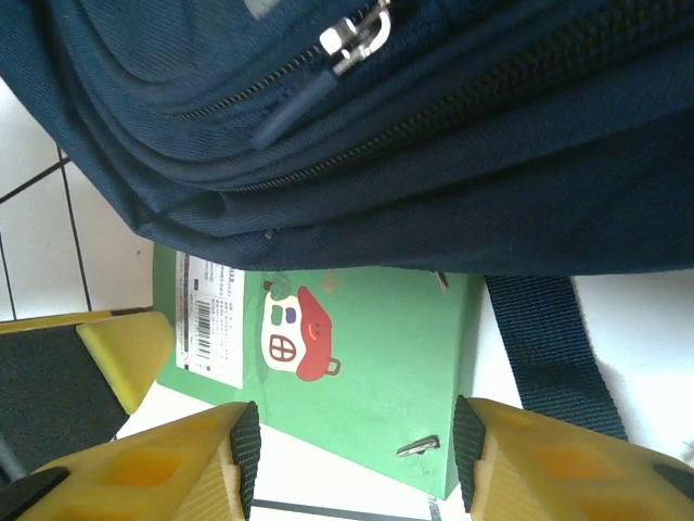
If a pointer landed on the small green notebook seen at 352,360 when it was meant for the zip seen at 611,32, which direction would correct it, right or left?
A: right
B: left
A: right

Which way do you tap the zip seen at 611,32, left or right in this view, to close the gap between it and the small green notebook seen at 352,360?
A: left
B: right
A: left

Taking image rows numbered from the bottom, is the row of the small green notebook seen at 352,360 minus the row of the zip seen at 611,32 negative or positive?
A: positive
B: negative
B: negative

Starting at the camera, which would the arm touch after the shorter straight move, the small green notebook seen at 352,360 or the zip seen at 611,32?
A: the small green notebook
B: the zip
B: the zip

If the small green notebook seen at 352,360 and the zip seen at 611,32 were towed in a line straight toward the camera, would the zip seen at 611,32 be in front?
A: yes
B: no
A: yes

